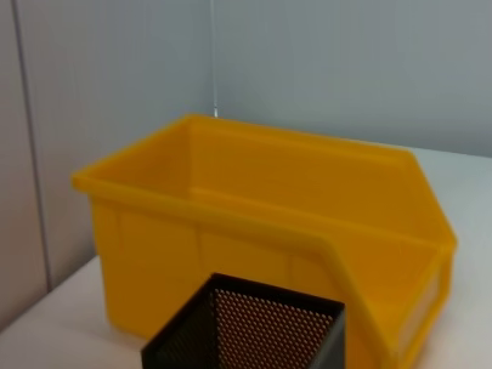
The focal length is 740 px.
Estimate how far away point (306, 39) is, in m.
0.883
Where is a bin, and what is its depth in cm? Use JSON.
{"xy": [267, 240], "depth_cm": 41.5}
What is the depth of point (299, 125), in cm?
92.4
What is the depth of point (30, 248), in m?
0.558
